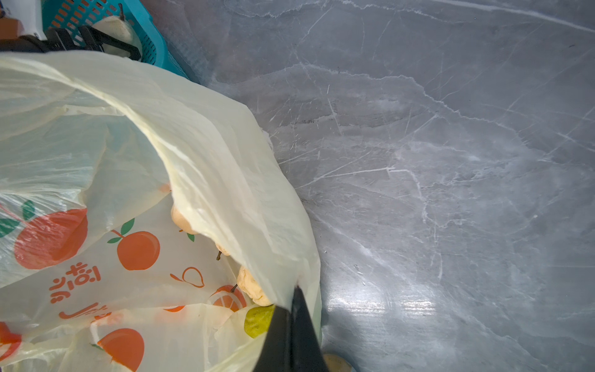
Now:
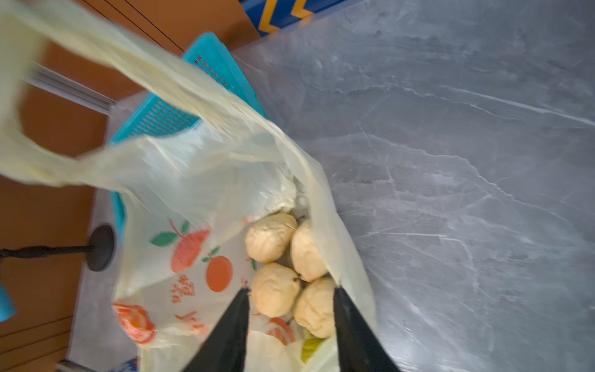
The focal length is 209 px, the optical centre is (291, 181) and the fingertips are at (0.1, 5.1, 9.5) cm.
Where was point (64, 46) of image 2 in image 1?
out of view
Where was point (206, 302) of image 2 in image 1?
[122, 283]
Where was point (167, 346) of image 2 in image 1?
[41, 355]
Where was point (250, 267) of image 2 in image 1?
[185, 238]
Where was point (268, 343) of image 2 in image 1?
[214, 314]
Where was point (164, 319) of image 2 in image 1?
[38, 325]
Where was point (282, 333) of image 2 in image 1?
[233, 299]
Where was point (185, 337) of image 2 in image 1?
[79, 334]
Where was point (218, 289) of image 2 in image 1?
[139, 266]
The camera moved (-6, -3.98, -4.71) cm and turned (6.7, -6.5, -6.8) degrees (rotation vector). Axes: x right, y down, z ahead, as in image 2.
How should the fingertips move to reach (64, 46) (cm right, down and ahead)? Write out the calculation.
Match in image 1: out of view, so can't triangulate
Depth by eye ≈ 10.0 cm
Right of the camera ≈ -10.9 cm
Down from the camera ≈ -6.1 cm
From the fingertips = (right, down, depth) − fingertips = (-10.9, -6.1, 10.0) − (0.1, 5.1, 9.5) = (-11.0, -11.2, 0.5) cm
Is that point where the fingertips would close? no
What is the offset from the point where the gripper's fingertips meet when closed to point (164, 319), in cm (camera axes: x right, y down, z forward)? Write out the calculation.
Match in image 1: (38, 325)
Lens distortion: small
Without the rotation = (38, 325) rotated by (-6.7, 6.5, 6.8) degrees = (59, 313)
Parallax in x = 59 − 164 = -105 px
Pixels from centre = 59 − 291 = -232 px
Depth = (focal length × move right − pixels from centre × move ahead) ÷ parallax = (209 × (-6) − (-232) × (-4.71)) ÷ (-105) = (-1254 − 1092.72) ÷ (-105) = -2346.72 ÷ (-105) = 22.3 cm
Right of the camera ≈ -13.5 cm
Down from the camera ≈ 13.8 cm
From the fingertips = (right, down, depth) − fingertips = (-13.5, 13.8, 22.3) − (0.1, 5.1, 9.5) = (-13.6, 8.7, 12.8) cm
Is that point where the fingertips would close? no
